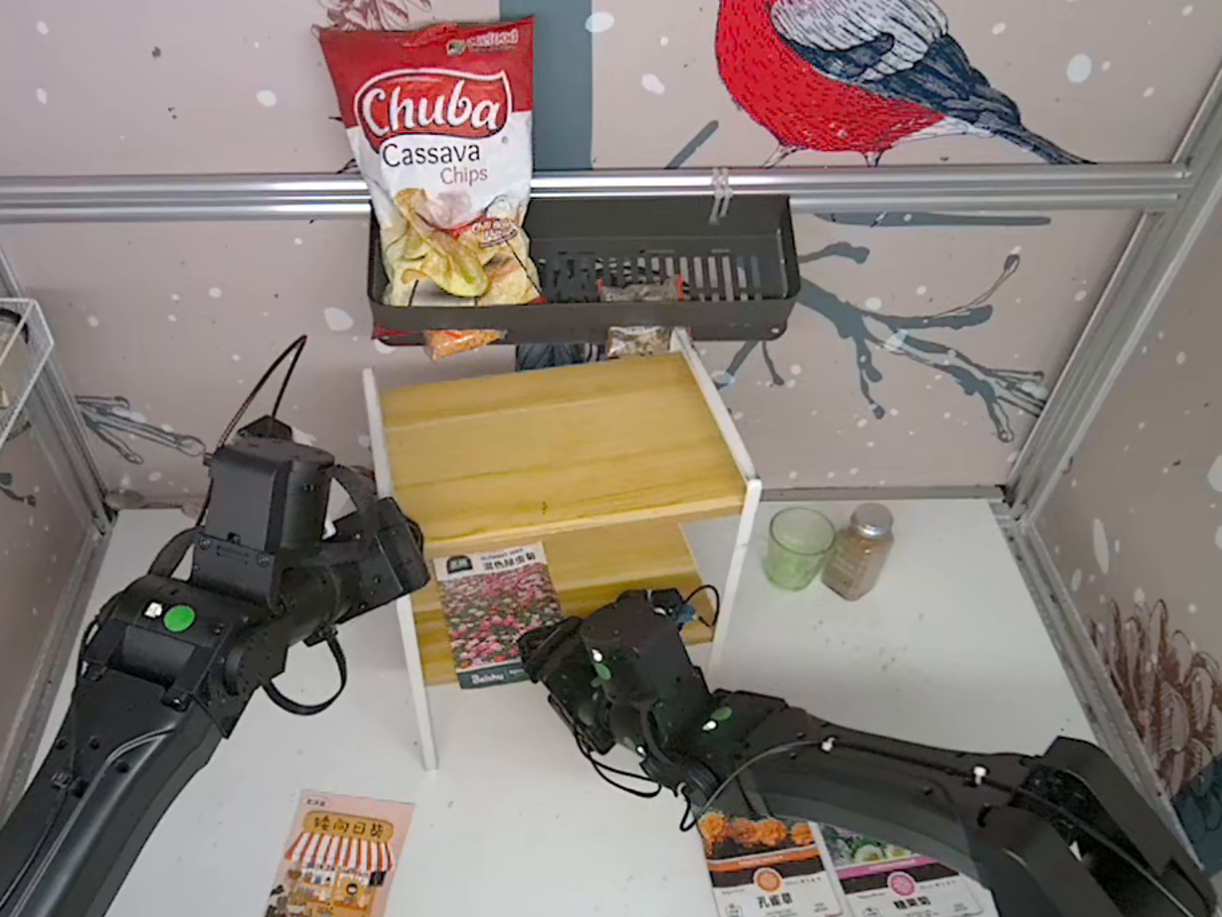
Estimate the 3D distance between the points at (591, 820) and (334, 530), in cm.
44.9
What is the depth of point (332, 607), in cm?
61.7
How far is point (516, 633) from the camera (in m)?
0.899
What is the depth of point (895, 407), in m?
1.219
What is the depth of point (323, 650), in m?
0.638
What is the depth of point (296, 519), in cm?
55.1
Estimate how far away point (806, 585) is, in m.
1.142
